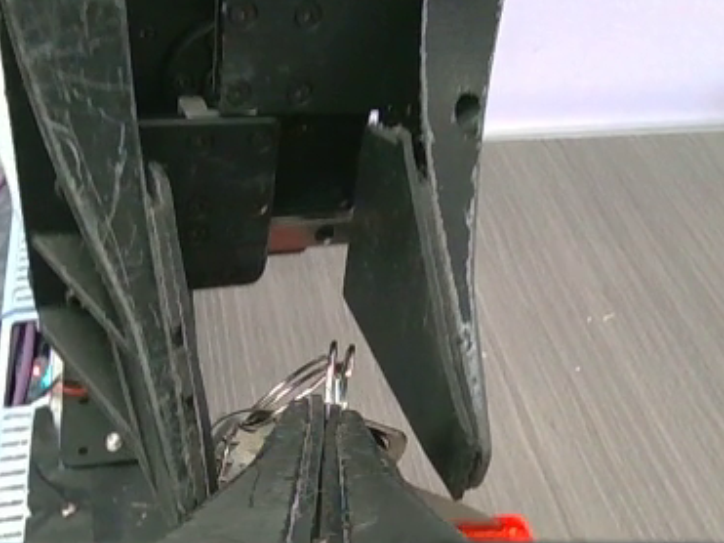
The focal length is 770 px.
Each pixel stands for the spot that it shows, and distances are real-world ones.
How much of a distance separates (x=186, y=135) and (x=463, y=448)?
0.09m

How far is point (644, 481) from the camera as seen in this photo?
521 millimetres

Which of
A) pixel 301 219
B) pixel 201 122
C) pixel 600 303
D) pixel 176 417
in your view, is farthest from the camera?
pixel 600 303

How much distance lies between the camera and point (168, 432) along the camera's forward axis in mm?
138

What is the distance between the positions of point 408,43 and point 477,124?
2.3cm

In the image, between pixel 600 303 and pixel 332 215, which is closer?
pixel 332 215

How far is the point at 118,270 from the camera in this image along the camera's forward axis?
14.0 cm

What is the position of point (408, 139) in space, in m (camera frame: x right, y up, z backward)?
(0.010, 0.029, -0.171)

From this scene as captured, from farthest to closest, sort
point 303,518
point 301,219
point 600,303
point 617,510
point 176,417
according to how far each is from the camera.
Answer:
point 600,303
point 617,510
point 301,219
point 176,417
point 303,518

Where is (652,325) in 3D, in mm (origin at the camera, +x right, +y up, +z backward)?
(237, -44, -628)

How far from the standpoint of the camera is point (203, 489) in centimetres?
13.9

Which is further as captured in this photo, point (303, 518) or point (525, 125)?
point (525, 125)

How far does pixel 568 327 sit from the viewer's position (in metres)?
0.62

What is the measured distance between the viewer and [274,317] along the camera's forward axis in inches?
23.41

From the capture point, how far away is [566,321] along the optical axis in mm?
621

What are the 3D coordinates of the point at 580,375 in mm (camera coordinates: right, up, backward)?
(166, -80, -582)

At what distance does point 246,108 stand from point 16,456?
396mm

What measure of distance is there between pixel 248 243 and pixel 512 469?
1.215 ft

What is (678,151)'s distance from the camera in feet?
2.66

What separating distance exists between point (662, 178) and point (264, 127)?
0.68 m

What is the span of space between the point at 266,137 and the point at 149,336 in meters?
0.06

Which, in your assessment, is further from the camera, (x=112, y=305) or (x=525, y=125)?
(x=525, y=125)

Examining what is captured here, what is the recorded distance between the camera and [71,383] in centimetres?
51.8
